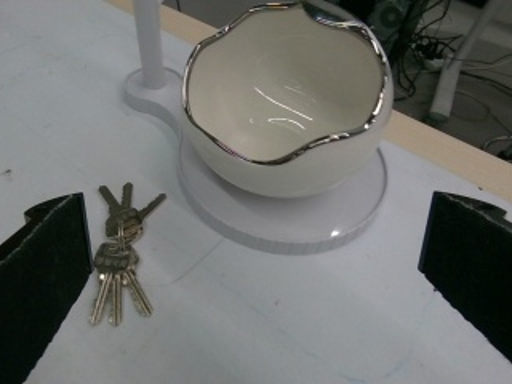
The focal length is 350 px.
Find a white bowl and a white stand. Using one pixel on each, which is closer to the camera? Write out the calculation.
White bowl: pixel (287, 84), depth ≈ 27.2 cm
White stand: pixel (303, 226), depth ≈ 23.8 cm
Compare the depths: 23.8 < 27.2
Closer to the camera: white stand
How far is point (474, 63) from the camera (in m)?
1.642
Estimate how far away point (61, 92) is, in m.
0.342
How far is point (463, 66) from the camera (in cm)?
163.1
